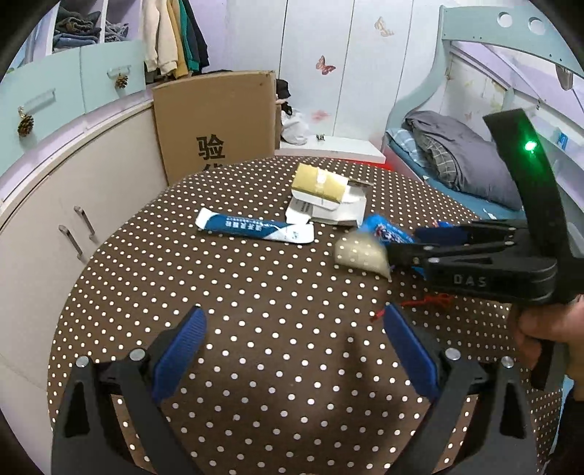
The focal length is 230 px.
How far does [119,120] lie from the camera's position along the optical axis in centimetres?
44.4

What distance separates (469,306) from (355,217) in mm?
141

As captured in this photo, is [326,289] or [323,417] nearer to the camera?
[323,417]

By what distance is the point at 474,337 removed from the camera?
13.1 cm

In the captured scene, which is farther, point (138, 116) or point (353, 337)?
point (138, 116)

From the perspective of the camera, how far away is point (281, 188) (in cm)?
26.1

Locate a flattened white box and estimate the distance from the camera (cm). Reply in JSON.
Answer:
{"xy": [329, 210], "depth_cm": 20.9}

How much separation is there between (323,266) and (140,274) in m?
0.157

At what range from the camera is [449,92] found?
107.3 cm

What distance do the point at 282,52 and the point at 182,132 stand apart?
2.857 feet

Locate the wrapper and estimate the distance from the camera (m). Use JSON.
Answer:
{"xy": [387, 230], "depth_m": 0.190}

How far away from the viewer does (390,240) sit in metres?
0.181

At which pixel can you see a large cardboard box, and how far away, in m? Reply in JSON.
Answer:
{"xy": [215, 121], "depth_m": 0.667}

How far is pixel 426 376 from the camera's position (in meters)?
0.061

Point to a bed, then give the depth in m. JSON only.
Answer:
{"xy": [456, 161], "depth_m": 0.855}

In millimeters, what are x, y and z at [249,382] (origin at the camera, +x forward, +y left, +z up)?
(112, 26, -82)

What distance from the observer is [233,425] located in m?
0.092

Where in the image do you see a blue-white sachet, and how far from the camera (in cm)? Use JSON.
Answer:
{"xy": [256, 228], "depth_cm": 19.1}

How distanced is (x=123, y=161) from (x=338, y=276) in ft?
2.352

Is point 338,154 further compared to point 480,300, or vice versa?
point 338,154

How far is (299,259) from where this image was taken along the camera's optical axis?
184 mm

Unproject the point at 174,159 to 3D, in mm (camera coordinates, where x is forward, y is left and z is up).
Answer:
(753, 469, 332)

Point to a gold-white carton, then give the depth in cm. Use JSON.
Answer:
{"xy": [321, 183], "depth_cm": 20.4}
